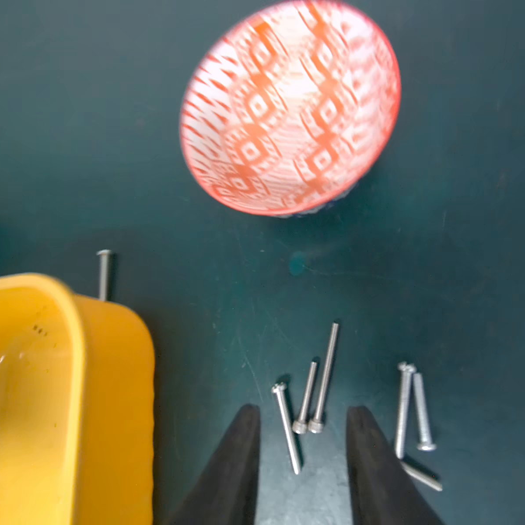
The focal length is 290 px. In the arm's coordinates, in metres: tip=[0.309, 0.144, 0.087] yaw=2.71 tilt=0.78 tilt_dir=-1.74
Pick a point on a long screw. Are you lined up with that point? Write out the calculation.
Long screw: at (426, 445)
Where the gripper would land if it went straight down: (329, 393)
Error right in the picture ≈ 0.048 m
Error up in the picture ≈ -0.021 m
Picture right, in the arm's axes = (cos(yaw), sin(yaw)) = (cos(2.71), sin(2.71)) = (-0.908, 0.418)
Picture up, in the arm's axes = (-sin(yaw), cos(yaw)) = (-0.418, -0.908)
Move = error right * picture right + error up * picture up = 0.048 * (-0.908, 0.418) + (-0.021) * (-0.418, -0.908) = (-0.035, 0.039) m
New position = tip + move = (0.309, 0.144) + (-0.035, 0.039) = (0.274, 0.183) m
Distance to move = sqrt((-0.035)^2 + 0.039^2) = 0.052 m
Lined up (within 0.02 m)? 0.052 >= 0.02, so no
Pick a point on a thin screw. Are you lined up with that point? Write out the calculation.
Thin screw: at (280, 387)
Where the gripper would land if it went straight down: (329, 393)
Error right in the picture ≈ -0.029 m
Error up in the picture ≈ 0.002 m
Picture right, in the arm's axes = (cos(yaw), sin(yaw)) = (cos(2.71), sin(2.71)) = (-0.908, 0.418)
Picture up, in the arm's axes = (-sin(yaw), cos(yaw)) = (-0.418, -0.908)
Move = error right * picture right + error up * picture up = -0.029 * (-0.908, 0.418) + 0.002 * (-0.418, -0.908) = (0.025, -0.014) m
New position = tip + move = (0.309, 0.144) + (0.025, -0.014) = (0.334, 0.130) m
Distance to move = sqrt(0.025^2 + (-0.014)^2) = 0.029 m
Lined up (within 0.02 m)? 0.029 >= 0.02, so no
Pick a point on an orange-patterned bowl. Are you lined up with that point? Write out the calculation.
Orange-patterned bowl: at (289, 113)
Where the gripper would land if it went straight down: (329, 393)
Error right in the picture ≈ -0.020 m
Error up in the picture ≈ 0.164 m
Picture right, in the arm's axes = (cos(yaw), sin(yaw)) = (cos(2.71), sin(2.71)) = (-0.908, 0.418)
Picture up, in the arm's axes = (-sin(yaw), cos(yaw)) = (-0.418, -0.908)
Move = error right * picture right + error up * picture up = -0.020 * (-0.908, 0.418) + 0.164 * (-0.418, -0.908) = (-0.050, -0.157) m
New position = tip + move = (0.309, 0.144) + (-0.050, -0.157) = (0.259, -0.013) m
Distance to move = sqrt((-0.050)^2 + (-0.157)^2) = 0.165 m
Lined up (within 0.02 m)? 0.165 >= 0.02, so no
